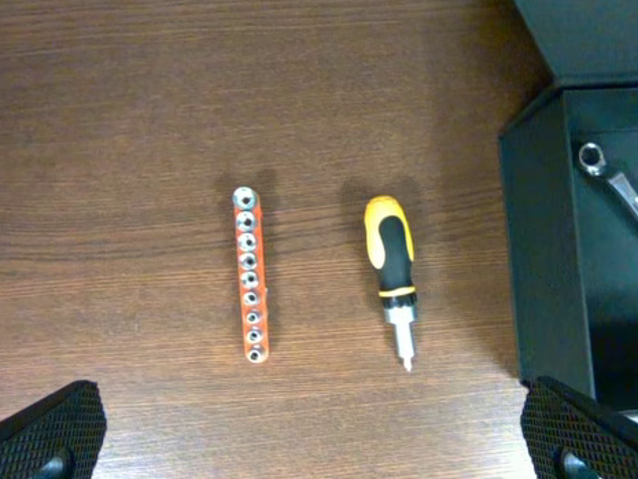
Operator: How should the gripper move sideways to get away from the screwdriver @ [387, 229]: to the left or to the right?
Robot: Left
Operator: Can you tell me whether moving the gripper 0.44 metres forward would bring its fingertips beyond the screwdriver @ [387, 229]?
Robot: Yes
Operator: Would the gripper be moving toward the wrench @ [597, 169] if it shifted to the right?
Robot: Yes
